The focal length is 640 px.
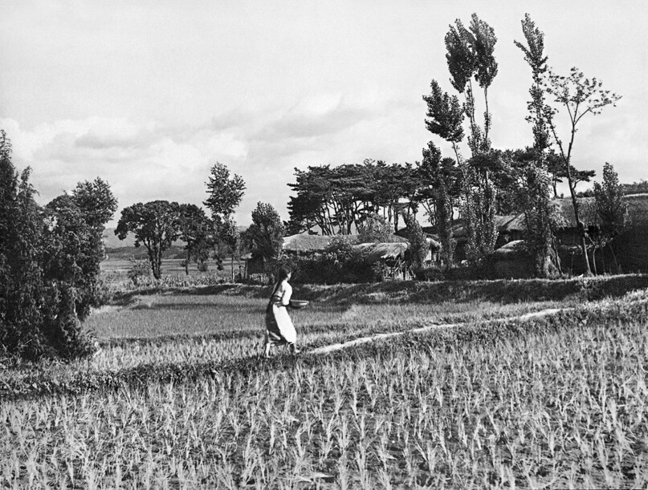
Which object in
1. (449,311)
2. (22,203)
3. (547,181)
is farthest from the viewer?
(547,181)

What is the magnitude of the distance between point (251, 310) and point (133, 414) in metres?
12.5

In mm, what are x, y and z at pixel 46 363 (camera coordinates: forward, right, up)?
(9555, -4134, -1768)

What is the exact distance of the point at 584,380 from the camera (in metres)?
7.07

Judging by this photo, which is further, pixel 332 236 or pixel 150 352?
pixel 332 236

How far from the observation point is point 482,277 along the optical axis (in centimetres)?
2266

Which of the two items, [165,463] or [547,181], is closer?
[165,463]

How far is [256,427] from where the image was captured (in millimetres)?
6121

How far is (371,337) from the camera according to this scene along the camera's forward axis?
35.7 feet

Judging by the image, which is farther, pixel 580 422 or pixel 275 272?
pixel 275 272

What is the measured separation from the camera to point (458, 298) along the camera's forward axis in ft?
63.8

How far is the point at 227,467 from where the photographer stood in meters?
4.74

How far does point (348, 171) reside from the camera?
44688 mm

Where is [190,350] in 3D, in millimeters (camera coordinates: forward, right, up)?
(11180, -2321, -1831)

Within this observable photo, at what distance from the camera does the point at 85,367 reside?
360 inches

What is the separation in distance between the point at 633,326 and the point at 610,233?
38.9ft

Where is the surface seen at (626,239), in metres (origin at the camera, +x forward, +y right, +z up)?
(23.11, 10.89, 0.20)

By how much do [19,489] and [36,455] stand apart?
82 centimetres

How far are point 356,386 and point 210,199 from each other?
127ft

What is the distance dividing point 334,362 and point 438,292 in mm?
11590

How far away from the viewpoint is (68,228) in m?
10.0

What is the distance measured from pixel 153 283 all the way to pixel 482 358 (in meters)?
30.3

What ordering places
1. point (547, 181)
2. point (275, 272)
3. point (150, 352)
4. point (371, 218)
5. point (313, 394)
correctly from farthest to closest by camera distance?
point (371, 218)
point (275, 272)
point (547, 181)
point (150, 352)
point (313, 394)
